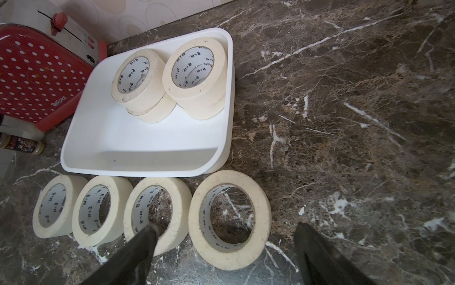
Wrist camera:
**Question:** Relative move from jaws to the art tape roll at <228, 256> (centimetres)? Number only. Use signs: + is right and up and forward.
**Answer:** 0.1, -12.4, 5.7

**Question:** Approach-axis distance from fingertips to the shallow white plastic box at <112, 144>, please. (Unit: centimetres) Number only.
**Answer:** 27.3

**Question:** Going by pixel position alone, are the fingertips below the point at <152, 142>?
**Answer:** yes

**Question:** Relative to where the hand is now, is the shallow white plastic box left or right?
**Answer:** left

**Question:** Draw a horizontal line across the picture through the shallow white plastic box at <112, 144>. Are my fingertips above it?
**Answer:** no

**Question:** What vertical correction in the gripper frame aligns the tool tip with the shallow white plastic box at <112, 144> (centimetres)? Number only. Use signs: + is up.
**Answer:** -8.9

